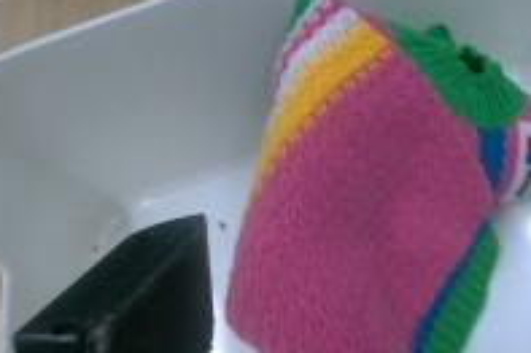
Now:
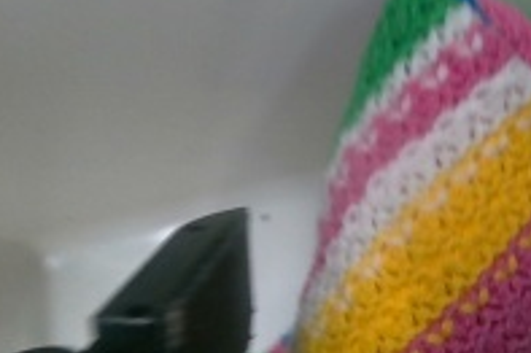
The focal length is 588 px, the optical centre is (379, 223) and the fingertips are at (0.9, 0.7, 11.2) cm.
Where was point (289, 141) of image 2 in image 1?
[264, 119]
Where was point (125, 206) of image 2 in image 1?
[170, 167]
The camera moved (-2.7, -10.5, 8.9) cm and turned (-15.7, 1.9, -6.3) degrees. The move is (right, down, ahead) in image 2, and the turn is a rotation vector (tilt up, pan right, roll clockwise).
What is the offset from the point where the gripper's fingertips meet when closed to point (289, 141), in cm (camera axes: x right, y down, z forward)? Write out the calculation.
Match in image 1: (264, 119)
Lens distortion: small
Without the rotation = (264, 119) rotated by (15.7, -1.9, 6.3) degrees = (254, -77)
Shift in y = -77 - 141 = -218 px
Pixels from centre = -77 - 223 = -300 px
Depth = (focal length * move down - pixels from centre * move ahead) / shift = (588 * (-10.5) - (-300) * 8.9) / (-218) = (-6174 - (-2670)) / (-218) = -3504 / (-218) = 16.1 cm
Right of the camera = (x - centre x) * depth / focal length = (289 - 379) * 16.1 / 588 = -2.5 cm
Down from the camera = (y - centre y) * depth / focal length = (141 - 223) * 16.1 / 588 = -2.2 cm
From the fingertips = (right, down, depth) - fingertips = (-2.5, -2.2, 16.1) - (0.9, 0.7, 11.2) = (-3.4, -2.9, 4.9) cm
Would closing now pinch that exact spot? no
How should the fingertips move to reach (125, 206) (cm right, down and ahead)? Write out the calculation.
Match in image 1: (170, 167)
Lens distortion: small
Without the rotation = (170, 167) rotated by (15.7, -1.9, 6.3) degrees = (149, -33)
Shift in y = -33 - 206 = -239 px
Pixels from centre = -33 - 223 = -256 px
Depth = (focal length * move down - pixels from centre * move ahead) / shift = (588 * (-10.5) - (-256) * 8.9) / (-239) = (-6174 - (-2278.4)) / (-239) = -3895.6 / (-239) = 16.3 cm
Right of the camera = (x - centre x) * depth / focal length = (125 - 379) * 16.3 / 588 = -7.0 cm
Down from the camera = (y - centre y) * depth / focal length = (206 - 223) * 16.3 / 588 = -0.5 cm
From the fingertips = (right, down, depth) - fingertips = (-7.0, -0.5, 16.3) - (0.9, 0.7, 11.2) = (-7.9, -1.2, 5.1) cm
Would closing now pinch that exact spot? no
